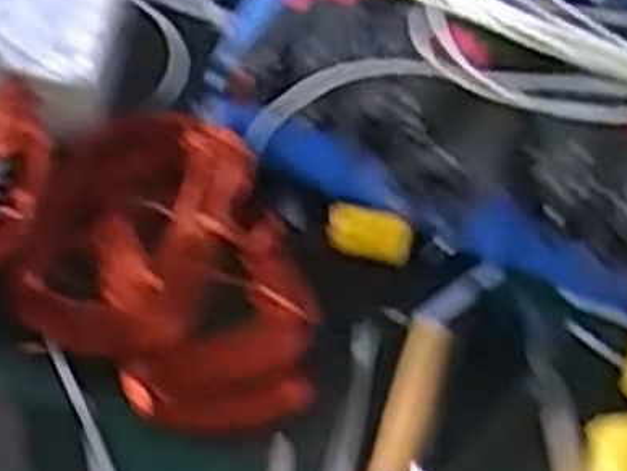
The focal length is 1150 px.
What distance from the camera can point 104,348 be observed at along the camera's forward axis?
2.261 ft

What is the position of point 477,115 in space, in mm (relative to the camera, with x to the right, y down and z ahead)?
(93, -69, 698)

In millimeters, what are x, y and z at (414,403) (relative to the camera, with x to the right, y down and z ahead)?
(59, 101, 715)

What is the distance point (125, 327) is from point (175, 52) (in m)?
0.188

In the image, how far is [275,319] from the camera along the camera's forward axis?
684 millimetres

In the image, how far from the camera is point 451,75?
70.2 centimetres

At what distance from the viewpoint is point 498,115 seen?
700 mm

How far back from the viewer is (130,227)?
0.765 meters

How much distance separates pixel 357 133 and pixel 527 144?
98 millimetres

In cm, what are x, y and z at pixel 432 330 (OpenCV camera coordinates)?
(7.3, 6.0, 75.1)

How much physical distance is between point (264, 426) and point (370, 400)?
0.066 metres

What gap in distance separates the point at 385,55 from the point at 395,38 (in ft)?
0.081

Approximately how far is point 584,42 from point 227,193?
23.5 centimetres

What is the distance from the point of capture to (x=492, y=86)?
2.309 feet

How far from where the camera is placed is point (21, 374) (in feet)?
2.292

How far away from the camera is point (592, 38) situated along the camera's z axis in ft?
2.445

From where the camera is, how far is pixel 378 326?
0.749 m

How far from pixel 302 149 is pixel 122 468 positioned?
233 millimetres
